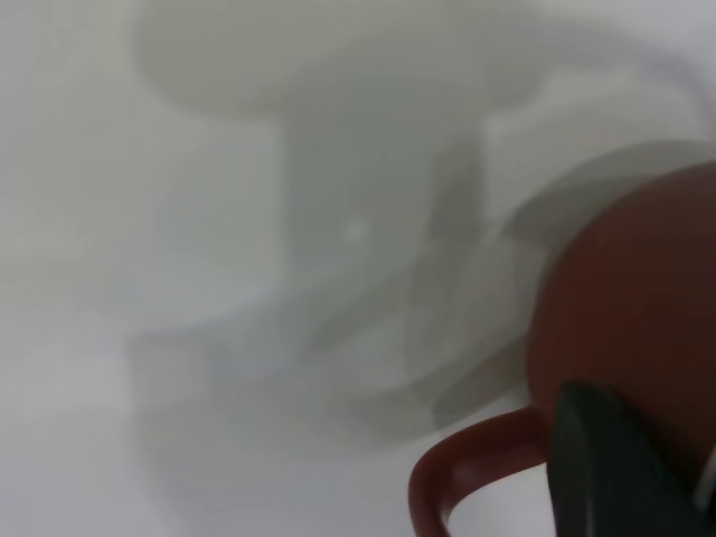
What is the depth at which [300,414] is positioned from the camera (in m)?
0.194

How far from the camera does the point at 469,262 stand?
0.188 metres

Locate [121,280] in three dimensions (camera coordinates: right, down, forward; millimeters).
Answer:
(-64, 1, 181)

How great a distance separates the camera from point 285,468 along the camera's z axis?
0.197 m

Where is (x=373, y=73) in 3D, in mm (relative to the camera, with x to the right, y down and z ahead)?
(2, -52, 176)

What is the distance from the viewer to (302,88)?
17.6cm

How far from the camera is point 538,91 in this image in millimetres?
179

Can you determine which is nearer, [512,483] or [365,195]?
[365,195]

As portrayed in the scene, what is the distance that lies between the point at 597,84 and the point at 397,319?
0.081m

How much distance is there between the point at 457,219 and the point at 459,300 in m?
0.023

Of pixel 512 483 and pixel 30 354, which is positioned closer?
pixel 30 354

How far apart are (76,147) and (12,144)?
0.015m

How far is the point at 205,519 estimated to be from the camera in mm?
198

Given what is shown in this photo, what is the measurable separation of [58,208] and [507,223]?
0.118 meters

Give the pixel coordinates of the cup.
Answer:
(627,324)

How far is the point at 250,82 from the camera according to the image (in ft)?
0.572

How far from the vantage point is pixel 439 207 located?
0.604 feet
